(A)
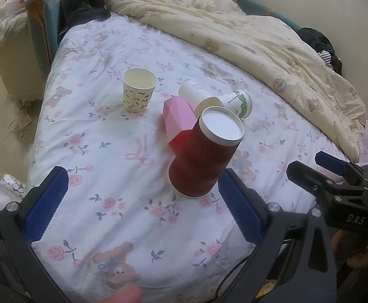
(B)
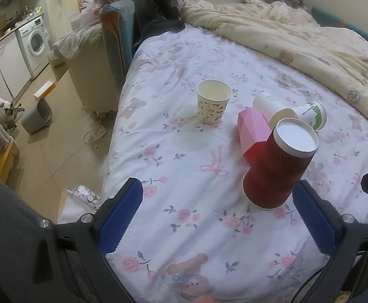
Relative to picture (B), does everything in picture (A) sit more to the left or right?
left

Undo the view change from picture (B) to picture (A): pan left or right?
left

